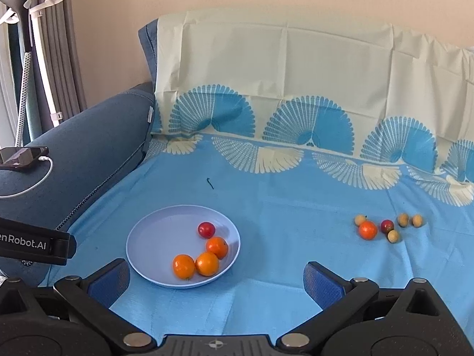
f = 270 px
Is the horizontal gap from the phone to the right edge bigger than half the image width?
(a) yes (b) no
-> a
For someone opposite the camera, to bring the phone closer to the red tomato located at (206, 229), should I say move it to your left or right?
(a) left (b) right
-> a
